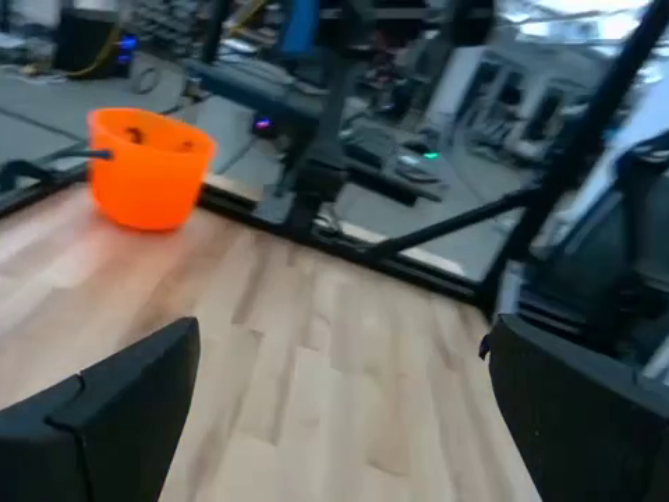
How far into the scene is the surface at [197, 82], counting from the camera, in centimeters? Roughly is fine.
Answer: about 126 cm
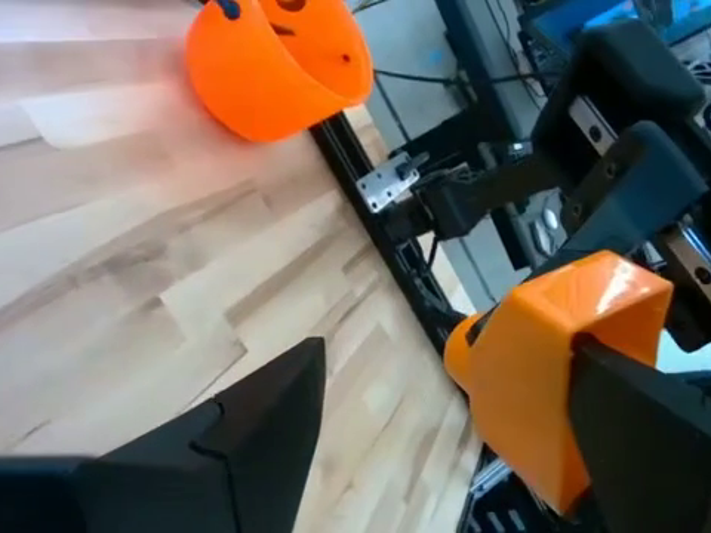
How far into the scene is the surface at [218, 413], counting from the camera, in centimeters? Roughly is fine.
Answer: about 7 cm
